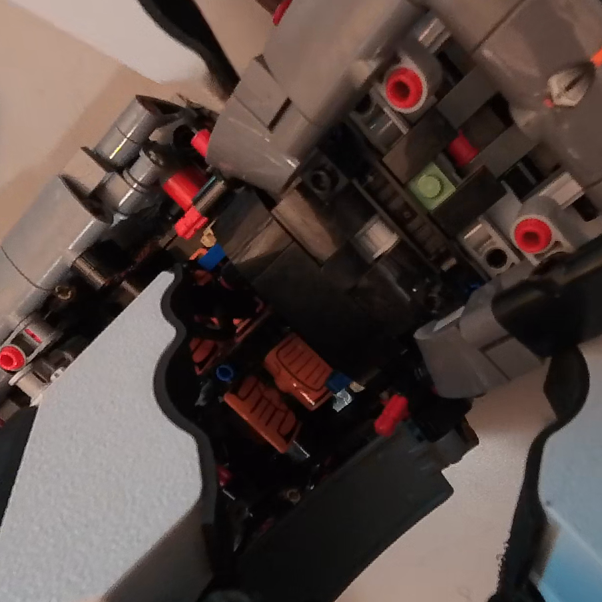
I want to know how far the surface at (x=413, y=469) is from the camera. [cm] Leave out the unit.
13.3
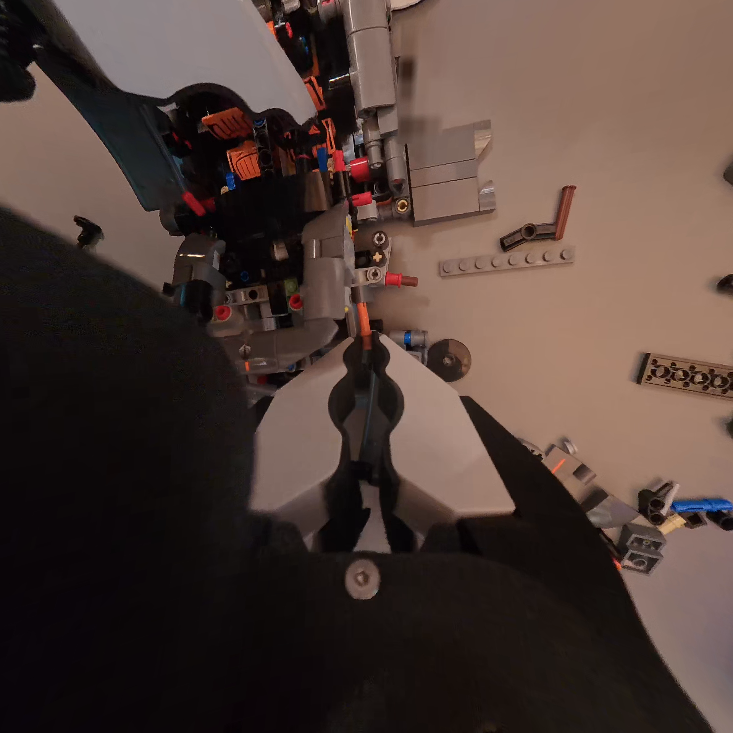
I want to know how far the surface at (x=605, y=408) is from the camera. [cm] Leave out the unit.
16.0
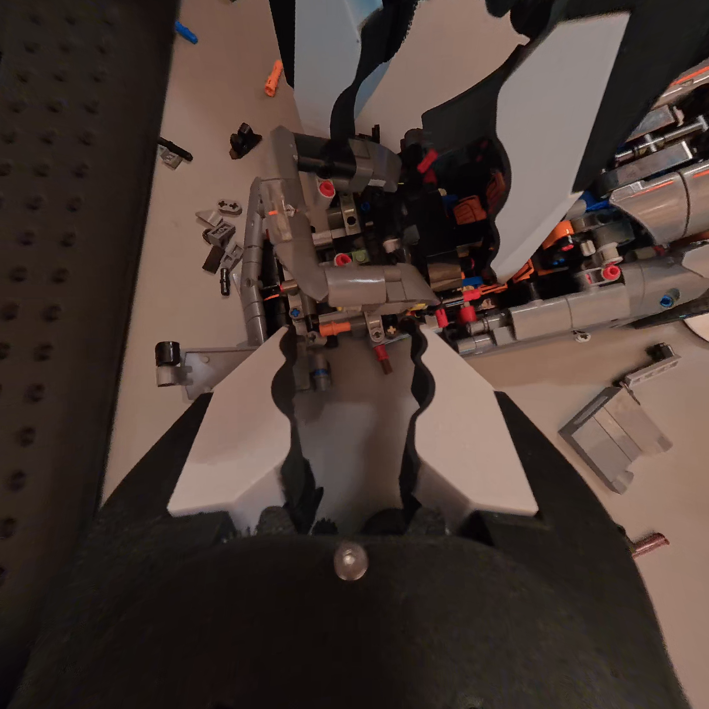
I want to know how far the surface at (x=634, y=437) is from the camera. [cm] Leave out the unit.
15.9
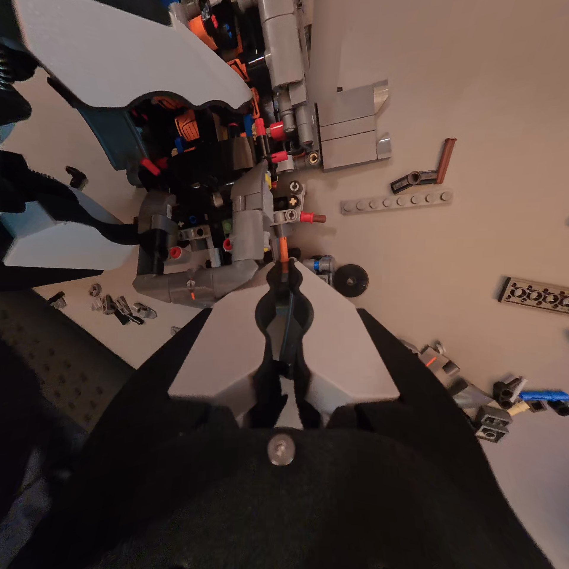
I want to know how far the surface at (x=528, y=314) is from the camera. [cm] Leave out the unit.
14.8
